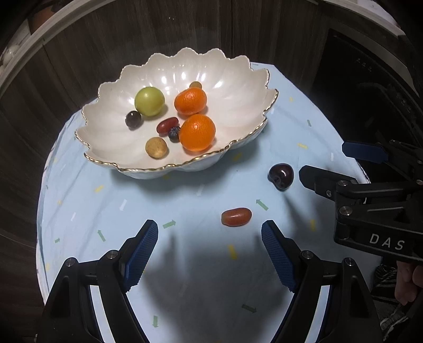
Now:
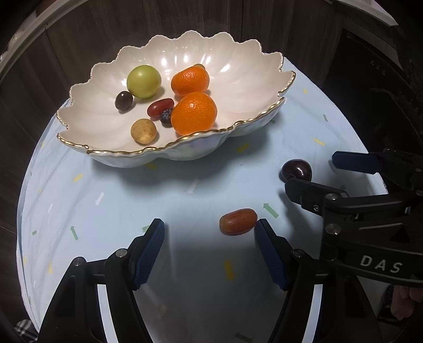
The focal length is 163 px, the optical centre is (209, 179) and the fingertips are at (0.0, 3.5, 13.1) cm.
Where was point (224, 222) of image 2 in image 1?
[225, 216]
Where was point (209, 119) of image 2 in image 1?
[210, 137]
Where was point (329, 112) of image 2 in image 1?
[312, 117]
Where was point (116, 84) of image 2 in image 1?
[124, 102]
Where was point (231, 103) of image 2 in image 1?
[226, 117]
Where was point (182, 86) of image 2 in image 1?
[184, 106]
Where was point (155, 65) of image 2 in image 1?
[156, 83]
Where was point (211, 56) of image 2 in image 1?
[205, 73]
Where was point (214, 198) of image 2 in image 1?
[216, 198]
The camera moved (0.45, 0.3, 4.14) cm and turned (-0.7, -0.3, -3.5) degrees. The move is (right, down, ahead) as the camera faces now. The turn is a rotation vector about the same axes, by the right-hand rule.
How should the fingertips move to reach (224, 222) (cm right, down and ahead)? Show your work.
Match in image 1: (225, 216)
Lens distortion: small
Corrected for the turn = (225, 216) rotated by (0.7, 0.3, 3.5) degrees = (224, 215)
Parallax in y = 215 - 222 = -7 px, too small to triangulate
Depth ≈ 11.7 cm
Right of the camera = (x - centre x) × depth / focal length = (224 - 209) × 11.7 / 163 = 1.1 cm
Down from the camera = (y - centre y) × depth / focal length = (222 - 179) × 11.7 / 163 = 3.1 cm
Offset = (right, down, depth) - fingertips = (1.1, 3.1, 11.7) - (0.0, 3.5, 13.1) = (1.1, -0.4, -1.4) cm
Between the fingers? yes
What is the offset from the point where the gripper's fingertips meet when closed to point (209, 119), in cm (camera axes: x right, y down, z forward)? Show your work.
Match in image 1: (210, 137)
Lens distortion: small
Corrected for the turn = (210, 137) rotated by (0.7, 0.3, 3.5) degrees = (213, 135)
Parallax in y = 135 - 119 = 16 px
Pixels from centre = 135 - 179 = -44 px
Depth = (focal length × move down - pixels from centre × move ahead) / parallax = (163 × 0.3 - (-44) × 4.14) / 16 = (48.9 - (-182.16)) / 16 = 231.06 / 16 = 14.4 cm
Right of the camera ≈ 0.0 cm
Down from the camera ≈ -5.5 cm
Offset = (right, down, depth) - fingertips = (0.0, -5.5, 14.4) - (0.0, 3.5, 13.1) = (0.0, -9.0, 1.3) cm
Between the fingers? no
